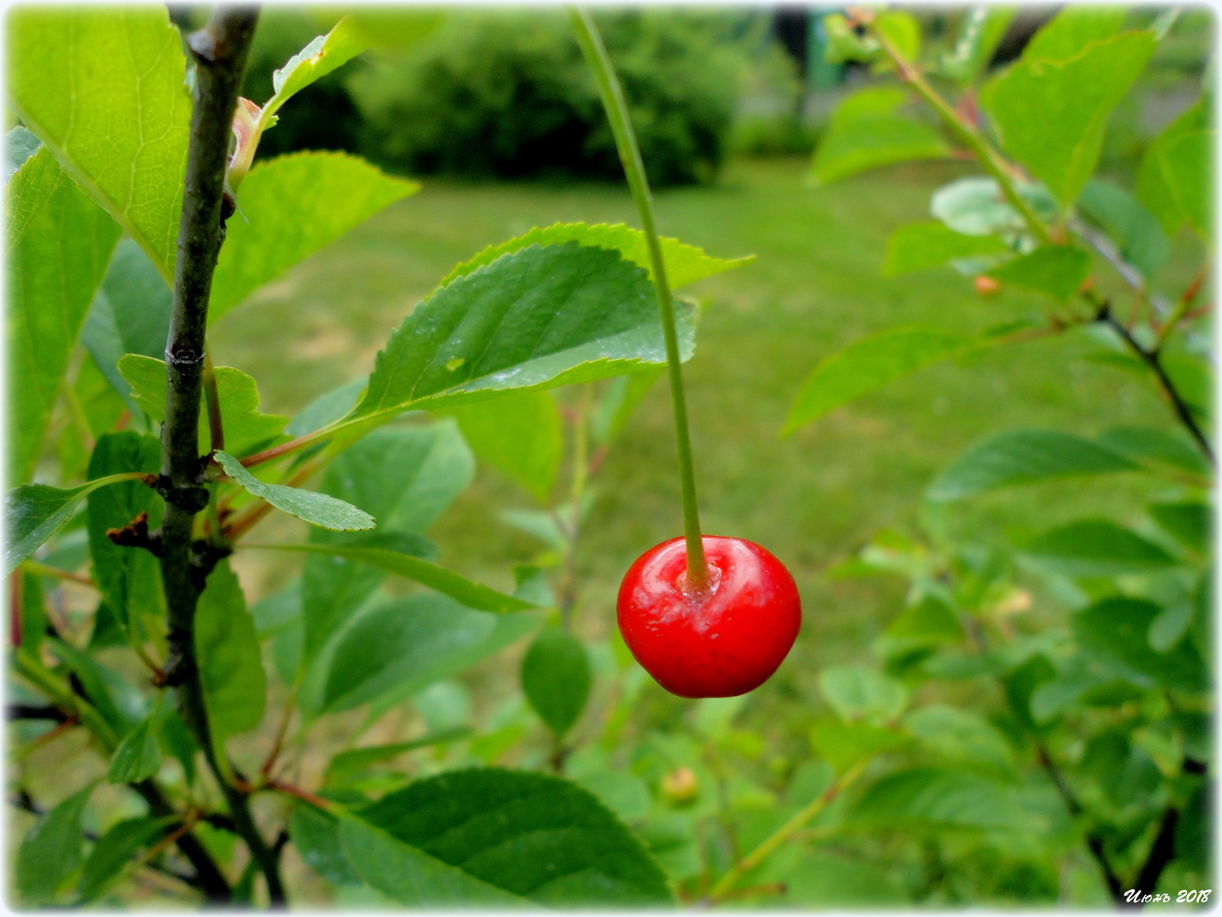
Depth estimate for the red cherry, please. Say it as you would aloud.
Answer:
Thirteen centimetres
Work out how much farther the surface at 81,279 lies from the camera than the cherry stem at pixel 656,257 does. Say it as you would aloud.
Answer:
Four centimetres
Is the green leaf at pixel 521,330 in excess of 6 centimetres from the lens? Write 1 for yes and 0 for no.
Answer:
1
